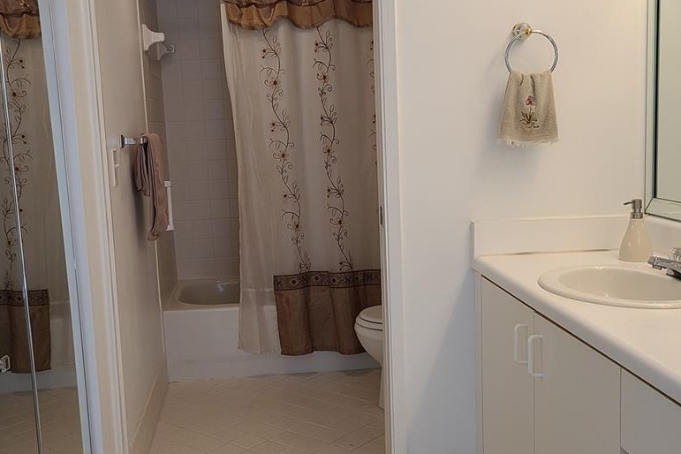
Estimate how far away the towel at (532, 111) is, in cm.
234.9
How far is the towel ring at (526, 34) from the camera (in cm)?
235.0
